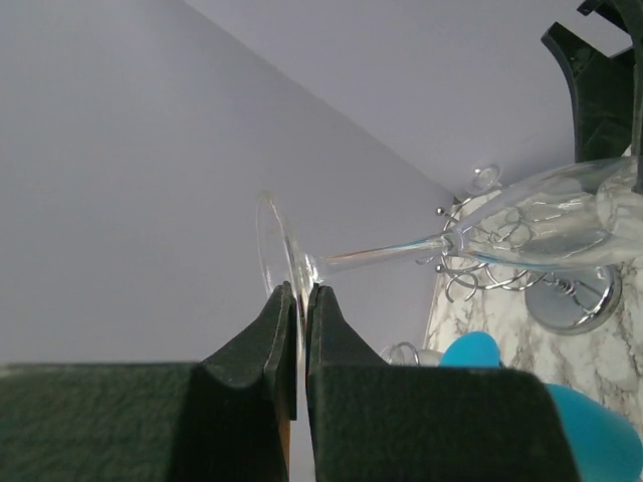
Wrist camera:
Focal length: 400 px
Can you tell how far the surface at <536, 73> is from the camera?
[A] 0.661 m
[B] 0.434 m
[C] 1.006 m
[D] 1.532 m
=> A
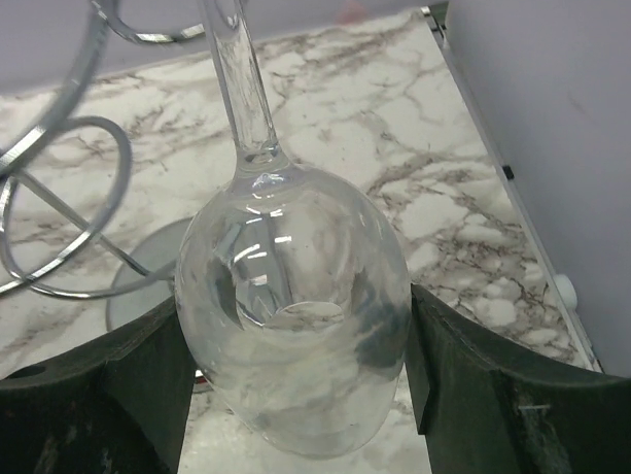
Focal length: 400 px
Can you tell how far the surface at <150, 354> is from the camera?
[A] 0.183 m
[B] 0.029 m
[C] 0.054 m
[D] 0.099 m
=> D
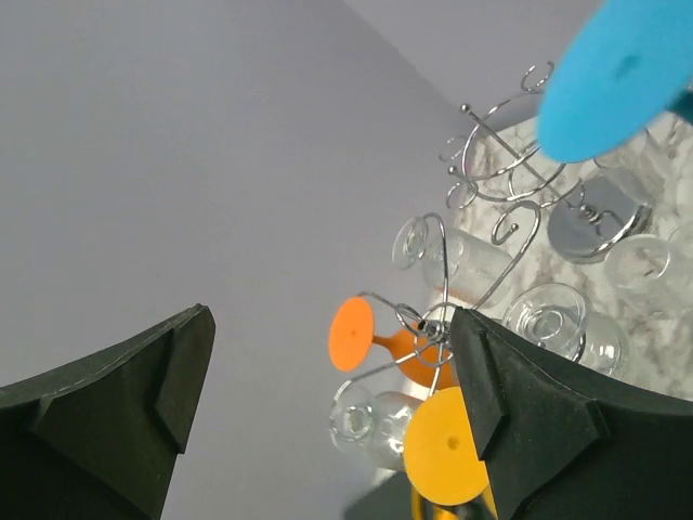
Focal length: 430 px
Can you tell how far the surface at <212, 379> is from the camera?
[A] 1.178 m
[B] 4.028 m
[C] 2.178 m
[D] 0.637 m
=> D
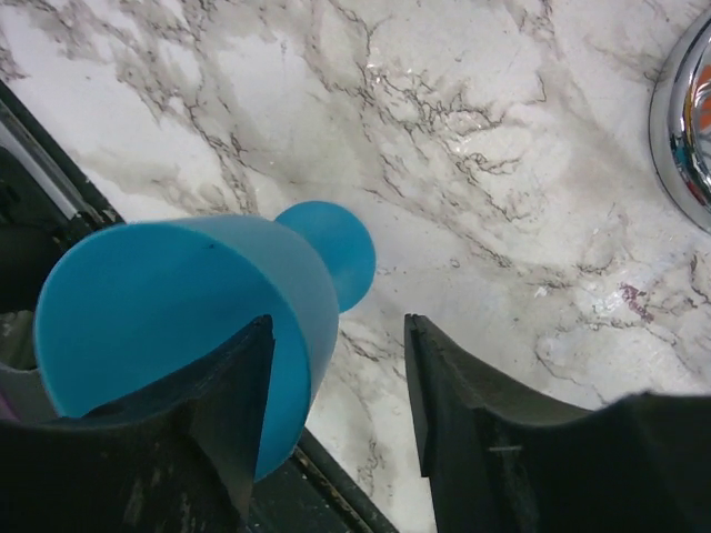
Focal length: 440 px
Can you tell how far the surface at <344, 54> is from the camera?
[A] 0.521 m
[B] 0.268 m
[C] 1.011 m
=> B
